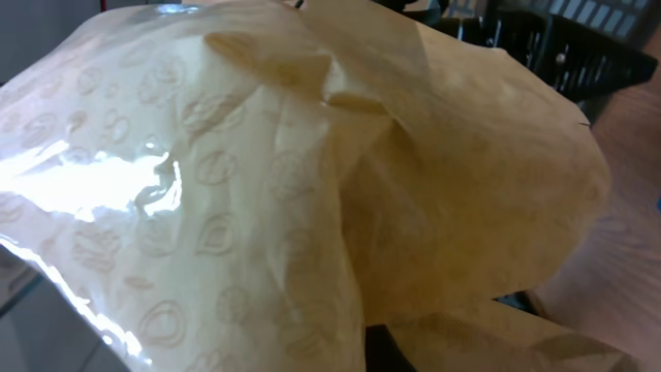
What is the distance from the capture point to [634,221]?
1.432 ft

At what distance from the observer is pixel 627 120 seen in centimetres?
48.2

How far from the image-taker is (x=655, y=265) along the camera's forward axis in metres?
0.400

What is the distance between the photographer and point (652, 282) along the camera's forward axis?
40.0 centimetres

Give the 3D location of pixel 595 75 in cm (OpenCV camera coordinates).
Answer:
(17.5, -7.1, 21.6)

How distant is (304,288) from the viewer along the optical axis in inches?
2.20

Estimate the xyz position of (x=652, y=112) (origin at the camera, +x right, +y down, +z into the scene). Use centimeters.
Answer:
(43.7, -9.7, 44.7)

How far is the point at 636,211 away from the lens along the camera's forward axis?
1.433ft

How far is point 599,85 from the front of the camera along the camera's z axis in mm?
220

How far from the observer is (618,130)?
0.492 m

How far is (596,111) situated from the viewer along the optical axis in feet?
1.775
